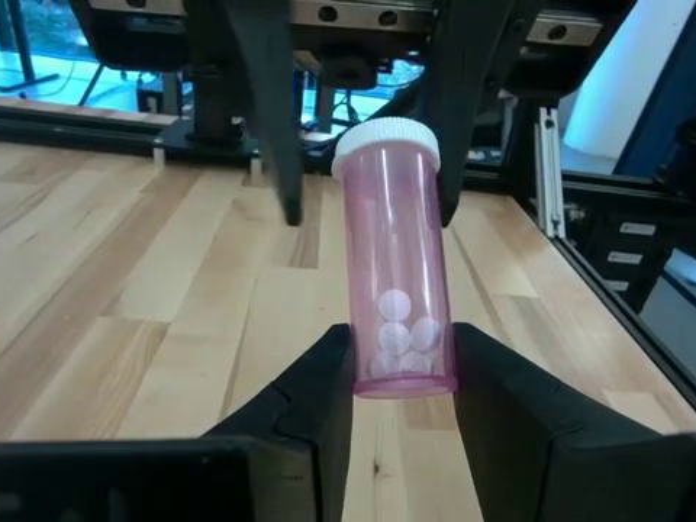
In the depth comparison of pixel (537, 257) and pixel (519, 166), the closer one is pixel (537, 257).
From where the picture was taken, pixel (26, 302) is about 290 mm away.
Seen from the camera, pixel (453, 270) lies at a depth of 393 mm.
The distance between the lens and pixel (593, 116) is 3594 mm.
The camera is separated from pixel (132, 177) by 481 mm.
